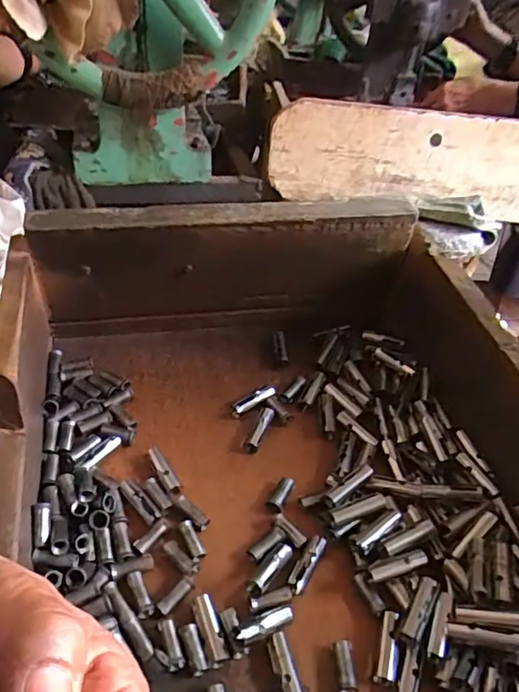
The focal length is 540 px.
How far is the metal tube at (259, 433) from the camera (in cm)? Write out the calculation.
Edges: (270, 407), (247, 452)
Physical size ≈ 3.8 cm
Size in pixels = √((270 - 247)² + (452 - 407)²) = 51 px
Distance = focal length · physical size / size in pixels = 540 · 3.8 / 51 = 40.2 cm
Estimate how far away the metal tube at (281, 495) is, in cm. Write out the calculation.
Edges: (288, 477), (271, 511)
Physical size ≈ 2.6 cm
Size in pixels = √((288 - 271)² + (511 - 477)²) = 38 px
Distance = focal length · physical size / size in pixels = 540 · 2.6 / 38 = 36.9 cm
